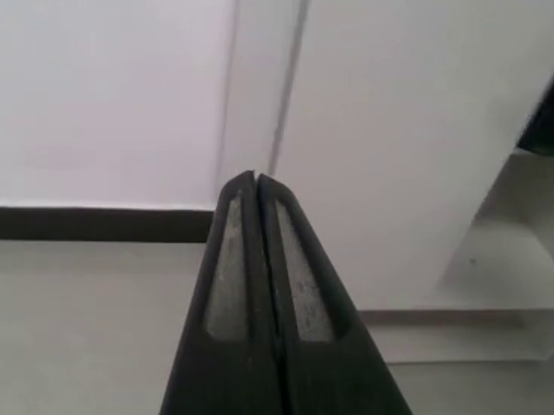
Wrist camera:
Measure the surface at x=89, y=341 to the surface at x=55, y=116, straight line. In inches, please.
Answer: 10.3 inches
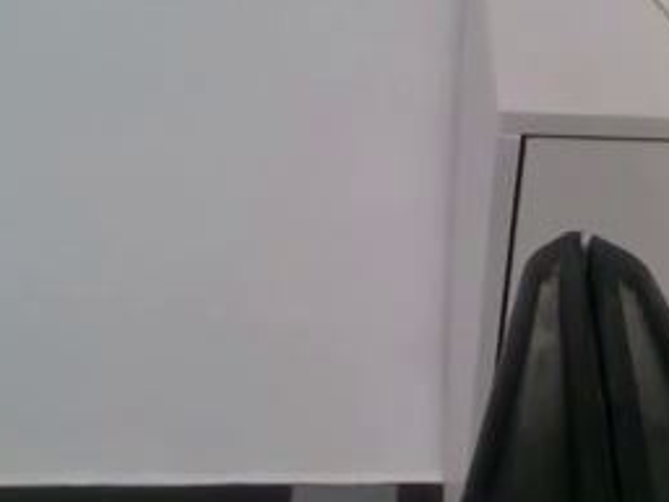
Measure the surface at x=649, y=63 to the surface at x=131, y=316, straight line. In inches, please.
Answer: 18.2 inches
